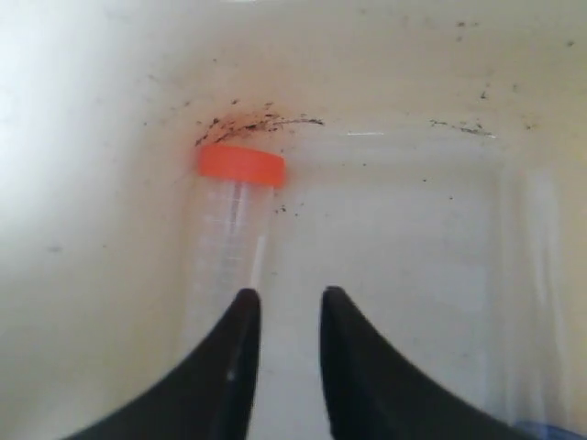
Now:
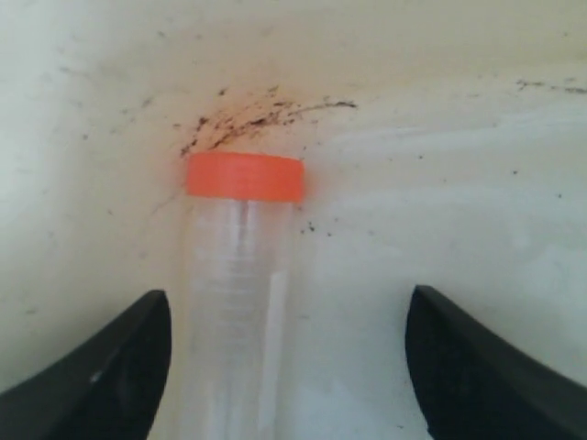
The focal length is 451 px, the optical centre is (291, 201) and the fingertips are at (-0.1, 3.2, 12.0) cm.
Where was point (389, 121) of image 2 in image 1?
[344, 137]
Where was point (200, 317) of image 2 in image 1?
[203, 265]
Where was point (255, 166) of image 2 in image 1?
[251, 158]
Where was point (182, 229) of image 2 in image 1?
[189, 200]
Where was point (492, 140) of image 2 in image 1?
[412, 157]
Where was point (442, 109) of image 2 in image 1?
[381, 133]
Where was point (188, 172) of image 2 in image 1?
[199, 158]
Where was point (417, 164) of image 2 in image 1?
[361, 170]
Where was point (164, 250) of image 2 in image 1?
[176, 215]
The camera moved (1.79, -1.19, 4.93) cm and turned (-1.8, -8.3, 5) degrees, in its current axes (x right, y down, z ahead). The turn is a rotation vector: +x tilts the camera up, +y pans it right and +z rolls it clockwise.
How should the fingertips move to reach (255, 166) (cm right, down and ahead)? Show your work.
In image 1: (251, 158)
Lens distortion: small
With the camera's turn undone = (251, 158) rotated by (1.8, 8.3, -5) degrees = (312, 145)
Parallax in x = 312 − 255 = 57 px
Pixels from centre = 312 − 291 = 21 px
Depth = (focal length × move right − pixels from centre × move ahead) ÷ parallax = (451 × 1.79 − 21 × 4.93) ÷ 57 = (807.29 − 103.53) ÷ 57 = 703.76 ÷ 57 = 12.3 cm
Right of the camera = (x − centre x) × depth ÷ focal length = (255 − 291) × 12.3 ÷ 451 = -1.0 cm
Down from the camera = (y − centre y) × depth ÷ focal length = (166 − 201) × 12.3 ÷ 451 = -1.0 cm
Offset = (right, down, depth) − fingertips = (-1.0, -1.0, 12.3) − (-0.1, 3.2, 12.0) = (-0.9, -4.2, 0.3) cm
Between the fingers? no
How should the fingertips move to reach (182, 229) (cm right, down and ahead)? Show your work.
In image 1: (189, 200)
Lens distortion: small
With the camera's turn undone = (189, 200) rotated by (1.8, 8.3, -5) degrees = (256, 192)
Parallax in x = 256 − 182 = 74 px
Pixels from centre = 256 − 291 = -35 px
Depth = (focal length × move right − pixels from centre × move ahead) ÷ parallax = (451 × 1.79 − (-35) × 4.93) ÷ 74 = (807.29 − (-172.55)) ÷ 74 = 979.84 ÷ 74 = 13.2 cm
Right of the camera = (x − centre x) × depth ÷ focal length = (182 − 291) × 13.2 ÷ 451 = -3.2 cm
Down from the camera = (y − centre y) × depth ÷ focal length = (229 − 201) × 13.2 ÷ 451 = 0.8 cm
Offset = (right, down, depth) − fingertips = (-3.2, 0.8, 13.2) − (-0.1, 3.2, 12.0) = (-3.1, -2.4, 1.2) cm
Between the fingers? no
